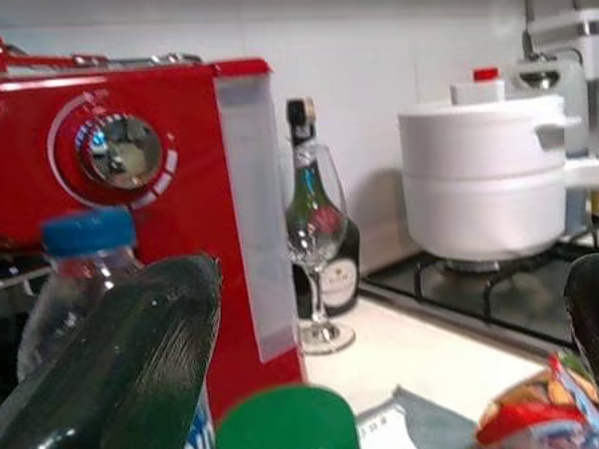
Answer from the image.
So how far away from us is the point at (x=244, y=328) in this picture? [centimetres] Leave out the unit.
41.1
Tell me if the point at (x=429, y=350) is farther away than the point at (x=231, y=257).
yep
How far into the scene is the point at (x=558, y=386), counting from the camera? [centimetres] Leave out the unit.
25.2
